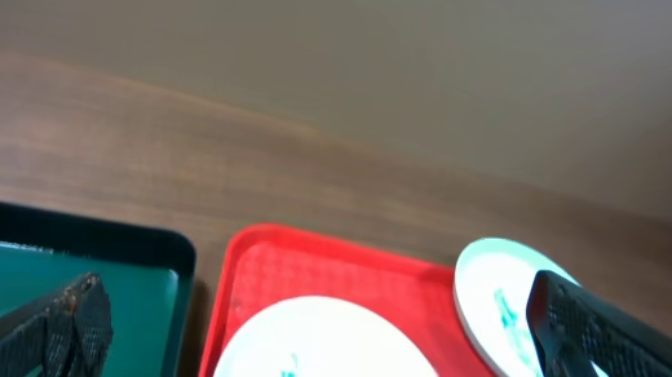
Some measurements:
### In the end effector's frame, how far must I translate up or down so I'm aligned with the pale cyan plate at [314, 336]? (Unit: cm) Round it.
down 22 centimetres

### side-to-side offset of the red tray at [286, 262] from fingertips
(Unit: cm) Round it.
left 3 centimetres

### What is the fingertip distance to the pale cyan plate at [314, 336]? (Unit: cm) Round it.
27 centimetres

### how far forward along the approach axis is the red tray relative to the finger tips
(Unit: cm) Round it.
24 centimetres

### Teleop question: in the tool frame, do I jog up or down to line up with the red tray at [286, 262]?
down

